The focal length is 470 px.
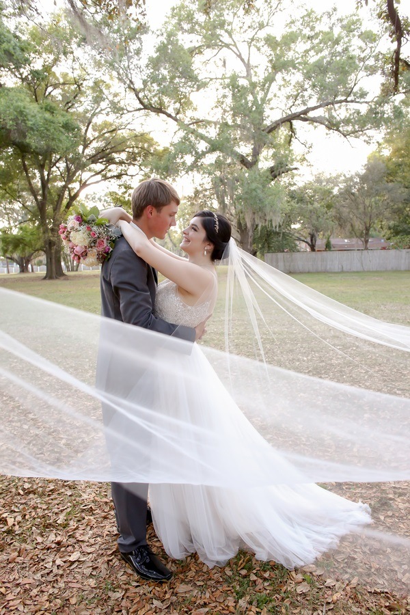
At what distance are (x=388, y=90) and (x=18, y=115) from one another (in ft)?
53.5

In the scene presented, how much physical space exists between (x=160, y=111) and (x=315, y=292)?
2287 cm

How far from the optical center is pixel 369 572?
233cm

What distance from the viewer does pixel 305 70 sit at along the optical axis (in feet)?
71.3

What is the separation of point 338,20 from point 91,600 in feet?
84.9

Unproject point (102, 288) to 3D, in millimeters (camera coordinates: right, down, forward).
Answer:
(-519, -95, 2350)

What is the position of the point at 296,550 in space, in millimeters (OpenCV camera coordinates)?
(469, 1249, 2393)

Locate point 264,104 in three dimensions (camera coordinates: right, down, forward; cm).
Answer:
(286, -980, 2250)

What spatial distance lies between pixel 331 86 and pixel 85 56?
441 inches

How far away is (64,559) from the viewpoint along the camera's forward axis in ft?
8.44

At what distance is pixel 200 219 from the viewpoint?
2.52 m

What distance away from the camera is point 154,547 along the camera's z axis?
258 centimetres

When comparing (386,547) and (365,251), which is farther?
(365,251)

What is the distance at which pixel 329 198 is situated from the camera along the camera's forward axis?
33.4 meters

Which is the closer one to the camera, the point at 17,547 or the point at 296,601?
the point at 296,601

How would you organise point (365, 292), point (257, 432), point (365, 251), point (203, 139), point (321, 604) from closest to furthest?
point (321, 604) → point (257, 432) → point (365, 292) → point (203, 139) → point (365, 251)

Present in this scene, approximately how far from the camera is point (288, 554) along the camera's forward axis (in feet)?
7.82

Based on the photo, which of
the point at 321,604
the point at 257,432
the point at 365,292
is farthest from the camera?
the point at 365,292

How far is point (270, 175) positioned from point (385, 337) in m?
20.2

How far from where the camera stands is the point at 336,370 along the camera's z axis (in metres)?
3.22

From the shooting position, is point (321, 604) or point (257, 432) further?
point (257, 432)

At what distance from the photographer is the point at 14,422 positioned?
89.4 inches

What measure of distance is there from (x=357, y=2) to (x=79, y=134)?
1951 centimetres
